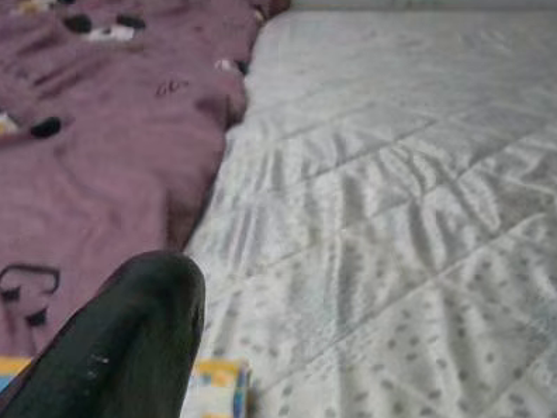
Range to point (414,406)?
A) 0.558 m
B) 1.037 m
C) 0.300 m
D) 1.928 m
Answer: C
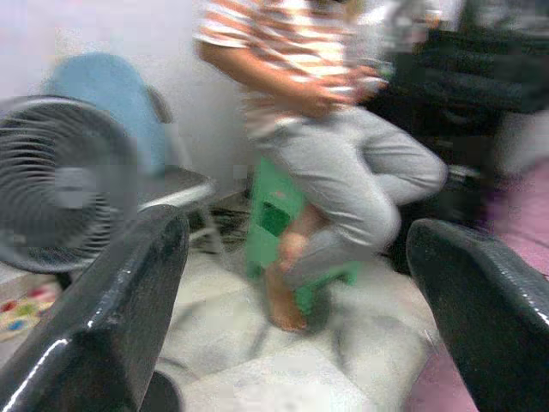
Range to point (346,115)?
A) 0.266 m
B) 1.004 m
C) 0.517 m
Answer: B
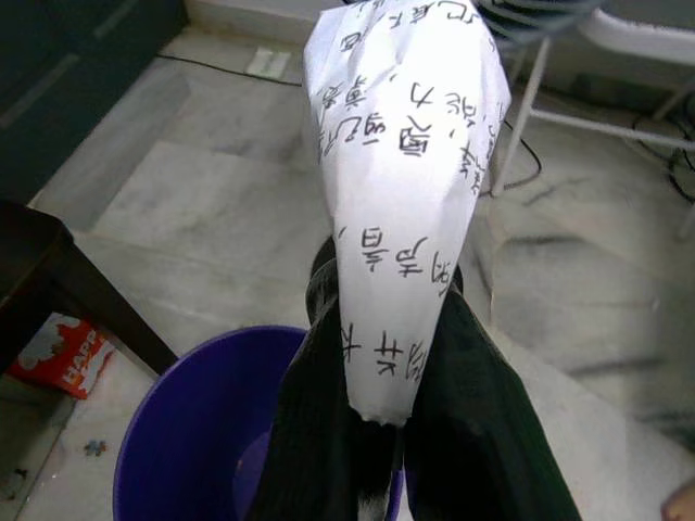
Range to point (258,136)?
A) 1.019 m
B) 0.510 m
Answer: A
